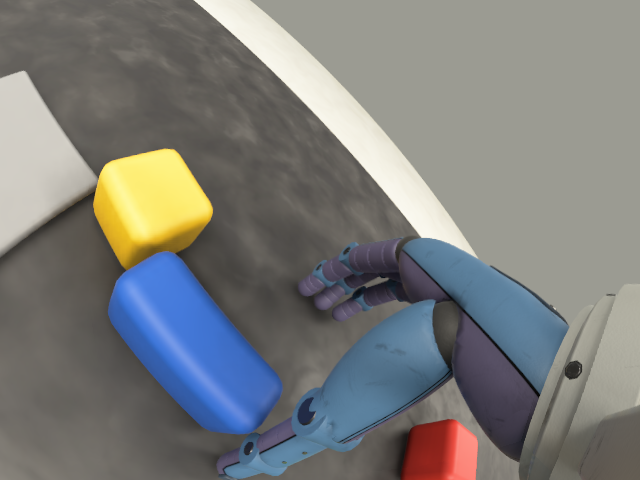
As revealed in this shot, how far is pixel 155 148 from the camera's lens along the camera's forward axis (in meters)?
0.19

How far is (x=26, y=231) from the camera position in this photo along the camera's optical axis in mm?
97

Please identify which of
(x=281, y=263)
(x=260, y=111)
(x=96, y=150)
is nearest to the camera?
(x=96, y=150)

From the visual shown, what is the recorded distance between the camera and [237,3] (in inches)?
114.03

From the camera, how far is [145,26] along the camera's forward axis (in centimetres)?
24.2

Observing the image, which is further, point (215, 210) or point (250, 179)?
point (250, 179)

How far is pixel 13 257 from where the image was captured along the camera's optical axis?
9.1 cm

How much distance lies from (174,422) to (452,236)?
419.5 cm

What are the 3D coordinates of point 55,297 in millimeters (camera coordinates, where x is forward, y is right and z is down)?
(103, -129, 28)

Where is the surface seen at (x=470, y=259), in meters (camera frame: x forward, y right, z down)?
(0.095, 0.053, 0.007)

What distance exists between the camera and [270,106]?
0.34 metres

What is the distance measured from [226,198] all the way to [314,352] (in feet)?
0.44

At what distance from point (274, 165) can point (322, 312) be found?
14.9cm

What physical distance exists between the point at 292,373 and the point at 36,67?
30.8 cm

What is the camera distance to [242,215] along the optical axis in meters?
0.22

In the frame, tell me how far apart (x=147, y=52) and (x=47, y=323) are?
0.891 ft

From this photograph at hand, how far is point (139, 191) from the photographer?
0.12 metres

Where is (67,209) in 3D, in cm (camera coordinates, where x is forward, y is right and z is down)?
(12.4, -14.2, -1.7)

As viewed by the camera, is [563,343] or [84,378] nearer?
[563,343]

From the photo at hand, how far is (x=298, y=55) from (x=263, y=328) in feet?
12.62

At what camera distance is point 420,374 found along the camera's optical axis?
0.249 ft

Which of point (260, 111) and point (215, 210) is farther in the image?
point (260, 111)

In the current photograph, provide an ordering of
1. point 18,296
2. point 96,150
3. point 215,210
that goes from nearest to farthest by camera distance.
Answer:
point 18,296 < point 96,150 < point 215,210
